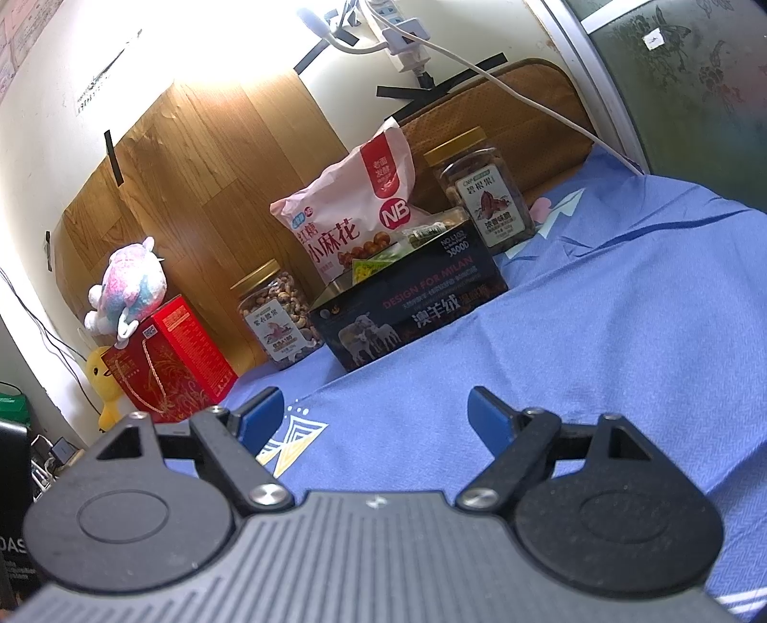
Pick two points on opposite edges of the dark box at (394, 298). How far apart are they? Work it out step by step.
Real span ≈ 20.0 cm
Opposite edges: (322, 335), (489, 252)
Apparent span = √((489 - 322)² + (335 - 252)²) = 186 px
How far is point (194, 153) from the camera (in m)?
0.533
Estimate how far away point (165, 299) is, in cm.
63.8
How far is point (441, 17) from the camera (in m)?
0.440
